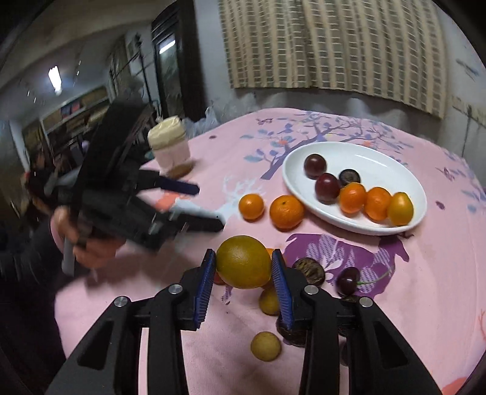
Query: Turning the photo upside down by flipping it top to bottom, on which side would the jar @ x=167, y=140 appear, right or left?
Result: Left
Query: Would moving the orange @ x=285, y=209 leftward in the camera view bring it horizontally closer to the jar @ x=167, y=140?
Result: Yes
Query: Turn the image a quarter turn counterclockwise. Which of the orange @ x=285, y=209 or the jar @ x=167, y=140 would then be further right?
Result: The orange
